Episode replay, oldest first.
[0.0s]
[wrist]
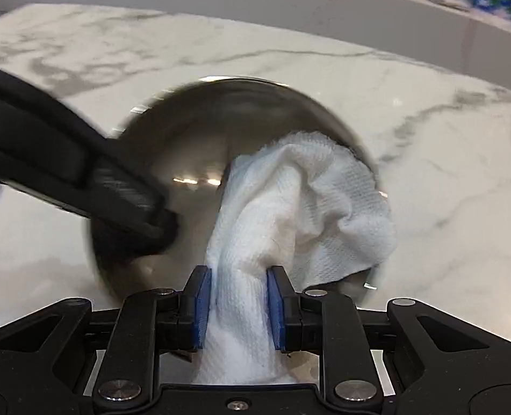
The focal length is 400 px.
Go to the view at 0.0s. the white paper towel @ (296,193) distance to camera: 0.147 metres.
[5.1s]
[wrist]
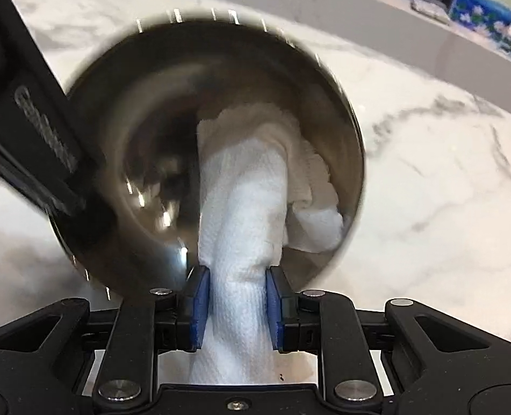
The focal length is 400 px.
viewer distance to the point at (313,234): 0.148 metres.
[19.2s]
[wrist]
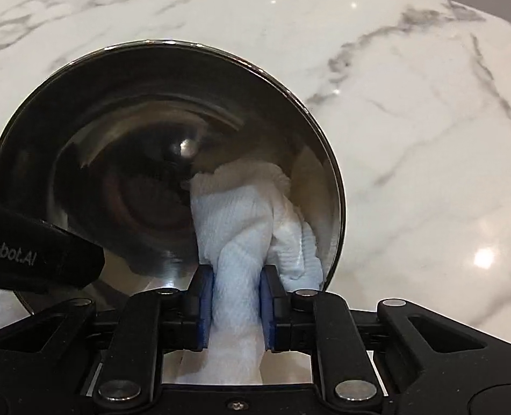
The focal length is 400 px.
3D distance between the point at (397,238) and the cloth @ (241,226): 0.116 metres.
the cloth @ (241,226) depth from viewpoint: 0.141 metres.
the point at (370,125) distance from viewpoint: 0.269 metres.
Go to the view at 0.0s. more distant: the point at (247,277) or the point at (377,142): The point at (377,142).
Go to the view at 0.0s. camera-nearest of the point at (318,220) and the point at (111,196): The point at (111,196).
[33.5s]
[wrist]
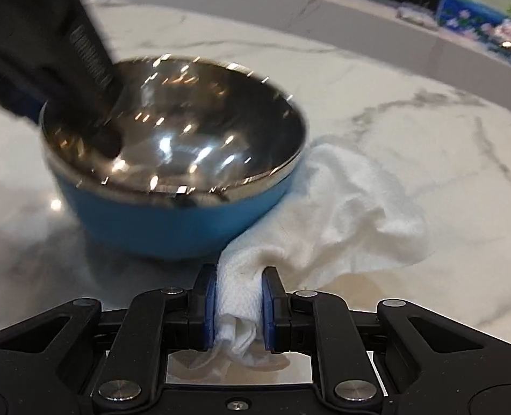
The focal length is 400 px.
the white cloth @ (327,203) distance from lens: 0.160 metres.
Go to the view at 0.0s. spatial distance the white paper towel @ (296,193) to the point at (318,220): 0.014 metres.
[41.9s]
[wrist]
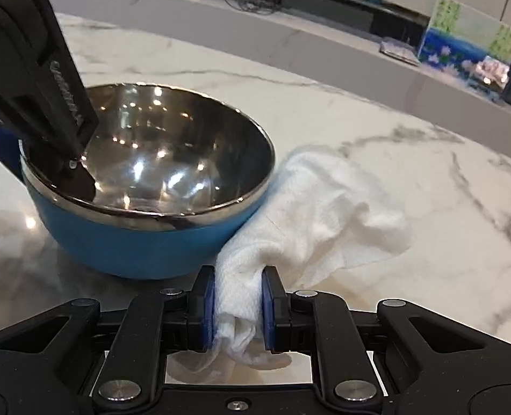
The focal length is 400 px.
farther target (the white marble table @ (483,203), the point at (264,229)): The white marble table @ (483,203).
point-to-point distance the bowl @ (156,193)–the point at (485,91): 1.475 metres.
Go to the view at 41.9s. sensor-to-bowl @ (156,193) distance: 0.228 metres.
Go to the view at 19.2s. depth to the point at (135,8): 0.346 metres.
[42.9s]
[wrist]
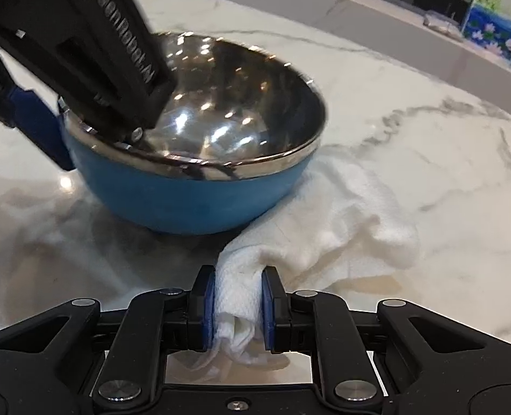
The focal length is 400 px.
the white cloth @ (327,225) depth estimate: 0.158 metres.
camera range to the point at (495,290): 0.221 metres.
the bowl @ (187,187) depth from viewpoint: 0.139 metres.
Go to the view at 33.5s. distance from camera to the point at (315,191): 0.162 metres.
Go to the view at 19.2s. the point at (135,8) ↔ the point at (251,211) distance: 0.304 metres.
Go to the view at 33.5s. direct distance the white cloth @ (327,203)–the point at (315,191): 0.007 metres.
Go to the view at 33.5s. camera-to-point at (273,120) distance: 0.193 metres.
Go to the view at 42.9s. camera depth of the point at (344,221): 0.161 metres.
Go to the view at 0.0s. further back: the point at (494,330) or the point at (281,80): The point at (281,80).
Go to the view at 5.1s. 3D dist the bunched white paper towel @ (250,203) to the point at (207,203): 0.017 metres.
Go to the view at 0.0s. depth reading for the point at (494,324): 0.213 metres.
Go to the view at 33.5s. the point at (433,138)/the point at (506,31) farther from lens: The point at (506,31).
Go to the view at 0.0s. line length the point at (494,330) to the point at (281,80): 0.323 metres.
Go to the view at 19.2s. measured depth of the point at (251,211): 0.142 metres.
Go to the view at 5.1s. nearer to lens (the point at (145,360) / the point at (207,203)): The point at (145,360).
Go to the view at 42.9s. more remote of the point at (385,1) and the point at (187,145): The point at (385,1).
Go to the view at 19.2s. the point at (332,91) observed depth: 0.287 metres.
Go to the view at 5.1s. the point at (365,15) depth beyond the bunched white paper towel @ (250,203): 1.111 metres.
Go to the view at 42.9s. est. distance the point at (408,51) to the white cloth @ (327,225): 1.349 metres.
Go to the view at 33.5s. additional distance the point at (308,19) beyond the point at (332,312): 1.245 metres.
